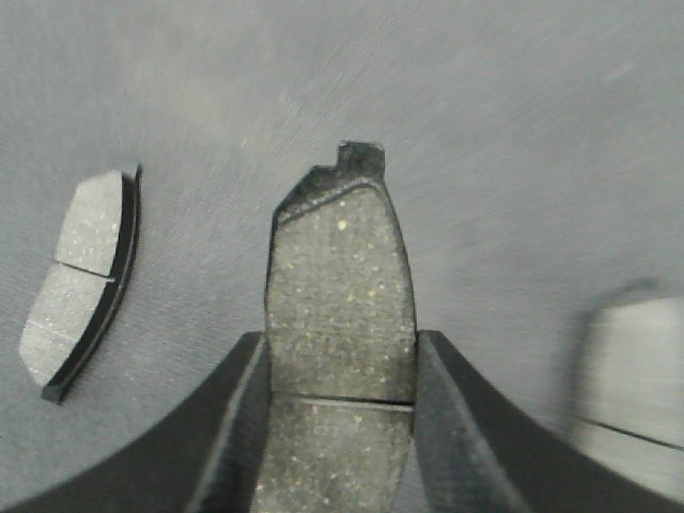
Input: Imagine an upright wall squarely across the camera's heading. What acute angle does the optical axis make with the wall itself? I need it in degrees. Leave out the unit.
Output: 17
